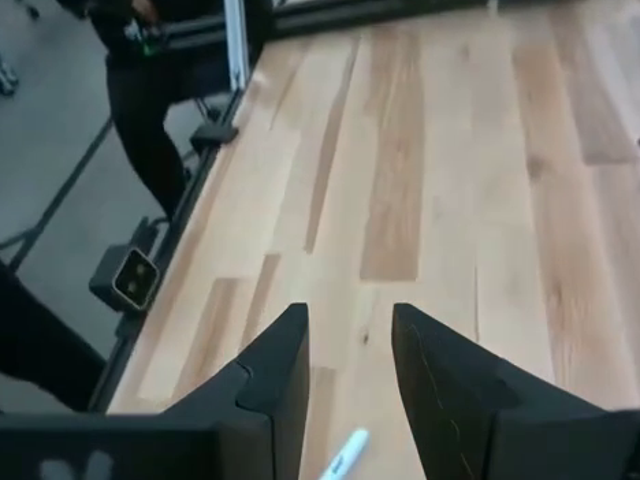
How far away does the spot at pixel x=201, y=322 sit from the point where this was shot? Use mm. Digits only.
366
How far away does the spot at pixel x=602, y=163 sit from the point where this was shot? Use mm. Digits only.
365
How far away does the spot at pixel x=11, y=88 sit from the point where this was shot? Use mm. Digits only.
2890
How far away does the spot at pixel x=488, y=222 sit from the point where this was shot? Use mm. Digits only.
357
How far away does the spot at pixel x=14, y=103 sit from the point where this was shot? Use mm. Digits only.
2769
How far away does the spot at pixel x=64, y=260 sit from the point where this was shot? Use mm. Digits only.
1736
